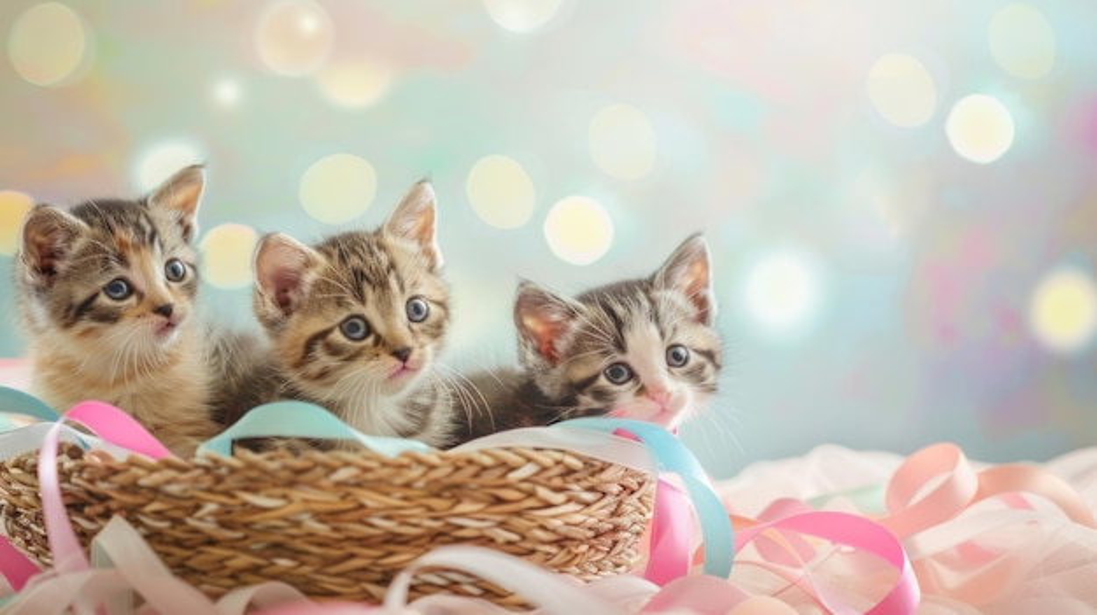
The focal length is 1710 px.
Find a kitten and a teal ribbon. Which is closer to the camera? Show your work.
Kitten: pixel (118, 309), depth ≈ 75.9 cm
Teal ribbon: pixel (302, 428), depth ≈ 68.8 cm
Depths: 68.8 < 75.9
Answer: teal ribbon
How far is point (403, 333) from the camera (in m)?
0.770
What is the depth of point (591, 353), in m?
0.808
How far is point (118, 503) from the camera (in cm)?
69.3
